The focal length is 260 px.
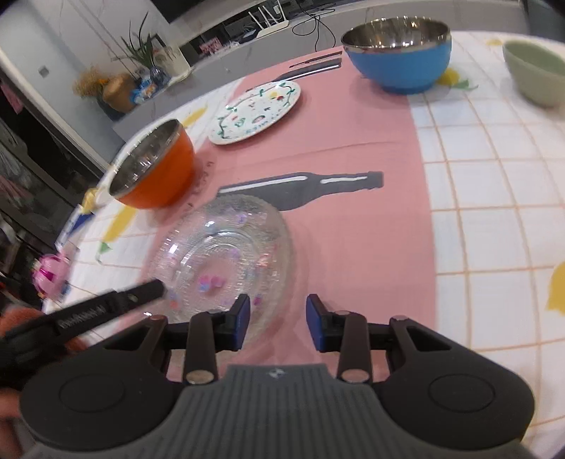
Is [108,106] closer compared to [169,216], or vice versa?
[169,216]

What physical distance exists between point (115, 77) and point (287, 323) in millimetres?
2298

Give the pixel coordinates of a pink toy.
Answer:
[49, 275]

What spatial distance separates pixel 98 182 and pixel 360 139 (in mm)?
2648

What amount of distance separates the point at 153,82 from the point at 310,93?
176.0 centimetres

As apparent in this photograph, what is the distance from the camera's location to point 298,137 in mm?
263

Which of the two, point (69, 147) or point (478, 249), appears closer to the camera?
point (478, 249)

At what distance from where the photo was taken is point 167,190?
0.905 ft

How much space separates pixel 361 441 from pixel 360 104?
0.953ft

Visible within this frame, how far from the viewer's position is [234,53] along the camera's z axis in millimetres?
1197

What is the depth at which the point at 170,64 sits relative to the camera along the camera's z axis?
4.741 ft

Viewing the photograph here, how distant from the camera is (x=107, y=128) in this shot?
1887 millimetres

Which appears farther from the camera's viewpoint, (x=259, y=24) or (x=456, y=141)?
(x=259, y=24)

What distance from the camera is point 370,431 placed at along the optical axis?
38mm

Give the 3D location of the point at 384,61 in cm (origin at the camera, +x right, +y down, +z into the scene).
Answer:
(9.6, -16.0, 18.7)

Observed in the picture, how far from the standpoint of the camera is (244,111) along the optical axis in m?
0.35

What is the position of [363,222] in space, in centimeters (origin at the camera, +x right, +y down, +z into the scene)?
(5.9, -1.1, 17.7)

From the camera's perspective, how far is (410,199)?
169 millimetres
